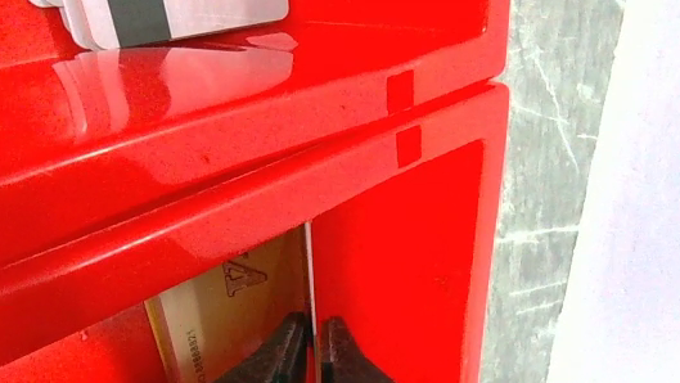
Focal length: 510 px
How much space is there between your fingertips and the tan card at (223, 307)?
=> 3.2 cm
